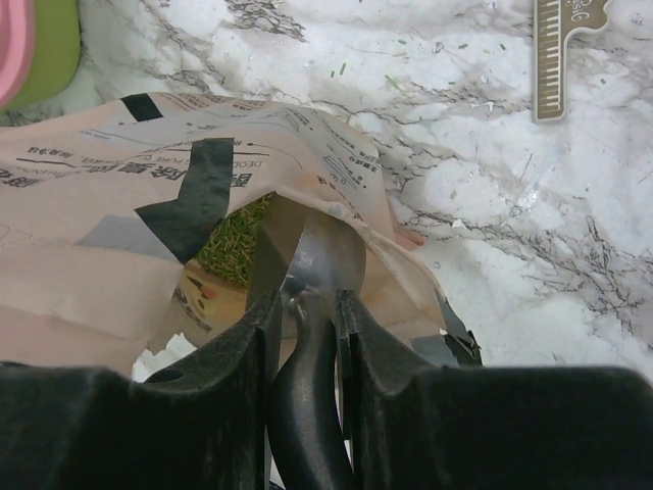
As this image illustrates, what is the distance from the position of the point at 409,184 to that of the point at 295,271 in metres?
0.19

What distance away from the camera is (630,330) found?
30.7 cm

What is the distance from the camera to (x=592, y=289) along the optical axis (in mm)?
307

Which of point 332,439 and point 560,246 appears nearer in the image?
point 332,439

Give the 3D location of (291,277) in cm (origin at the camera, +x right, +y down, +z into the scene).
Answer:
(-1.5, 1.2, 16.0)

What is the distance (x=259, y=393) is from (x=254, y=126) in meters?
0.13

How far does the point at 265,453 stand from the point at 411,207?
0.25 meters

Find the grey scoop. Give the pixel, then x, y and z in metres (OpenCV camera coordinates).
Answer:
[318, 250], at (-0.004, 0.002, 0.166)

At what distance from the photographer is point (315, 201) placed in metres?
0.16

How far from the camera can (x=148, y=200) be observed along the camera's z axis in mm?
138

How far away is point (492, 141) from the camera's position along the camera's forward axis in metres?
0.30

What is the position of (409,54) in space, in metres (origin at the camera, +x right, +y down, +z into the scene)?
(0.062, -0.145, 0.302)

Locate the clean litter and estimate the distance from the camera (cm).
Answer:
[237, 244], 30.0 cm

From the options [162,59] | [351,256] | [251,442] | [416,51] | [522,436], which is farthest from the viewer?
[162,59]

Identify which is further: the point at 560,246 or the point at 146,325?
the point at 560,246

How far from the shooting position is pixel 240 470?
2.90 inches

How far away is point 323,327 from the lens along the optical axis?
130 millimetres

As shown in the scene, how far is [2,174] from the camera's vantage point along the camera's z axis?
151 mm

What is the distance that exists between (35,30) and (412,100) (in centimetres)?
28.3
